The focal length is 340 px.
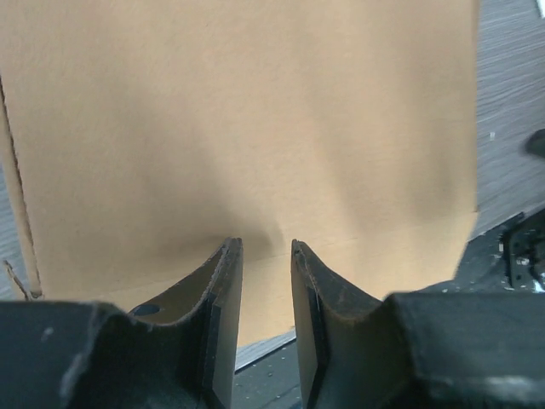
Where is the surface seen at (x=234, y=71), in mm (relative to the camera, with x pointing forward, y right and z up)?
(153, -18, 62)

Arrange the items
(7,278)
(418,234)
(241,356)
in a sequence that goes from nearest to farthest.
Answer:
1. (7,278)
2. (418,234)
3. (241,356)

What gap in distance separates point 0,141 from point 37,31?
4.2 centimetres

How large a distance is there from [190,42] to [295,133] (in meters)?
0.06

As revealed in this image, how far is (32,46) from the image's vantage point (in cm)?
12.0

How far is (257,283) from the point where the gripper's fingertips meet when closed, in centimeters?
3.6

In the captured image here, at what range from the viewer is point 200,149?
152 millimetres

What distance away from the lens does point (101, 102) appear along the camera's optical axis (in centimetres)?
13.2

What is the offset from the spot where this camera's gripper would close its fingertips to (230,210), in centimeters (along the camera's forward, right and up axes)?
(1.3, -1.7, 1.6)

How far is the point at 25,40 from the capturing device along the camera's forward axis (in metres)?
0.12

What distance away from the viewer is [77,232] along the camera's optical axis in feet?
0.44

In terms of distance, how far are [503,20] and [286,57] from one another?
27.9 cm

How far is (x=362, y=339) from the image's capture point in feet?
0.15

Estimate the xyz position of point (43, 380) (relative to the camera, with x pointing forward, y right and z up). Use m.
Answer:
(0.029, -0.020, -0.015)

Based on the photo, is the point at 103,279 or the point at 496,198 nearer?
the point at 103,279

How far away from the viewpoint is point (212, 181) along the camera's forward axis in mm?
156

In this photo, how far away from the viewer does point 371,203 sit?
19.6cm

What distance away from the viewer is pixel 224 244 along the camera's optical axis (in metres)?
0.13

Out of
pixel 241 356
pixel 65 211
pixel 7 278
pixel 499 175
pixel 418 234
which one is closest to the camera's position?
pixel 65 211

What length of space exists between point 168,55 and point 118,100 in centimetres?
2.8

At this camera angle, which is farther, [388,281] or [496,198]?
[496,198]

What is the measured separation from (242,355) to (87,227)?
0.16 metres

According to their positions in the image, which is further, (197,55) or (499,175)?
(499,175)

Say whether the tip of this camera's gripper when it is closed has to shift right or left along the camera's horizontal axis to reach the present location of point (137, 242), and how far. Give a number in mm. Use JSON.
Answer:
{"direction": "left", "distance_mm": 56}

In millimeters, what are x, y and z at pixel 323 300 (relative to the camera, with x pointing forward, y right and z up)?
(79, 12, -22)

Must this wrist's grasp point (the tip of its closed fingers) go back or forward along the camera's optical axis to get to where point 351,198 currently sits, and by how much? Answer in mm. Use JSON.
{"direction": "forward", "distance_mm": 41}

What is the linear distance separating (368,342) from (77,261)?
132mm
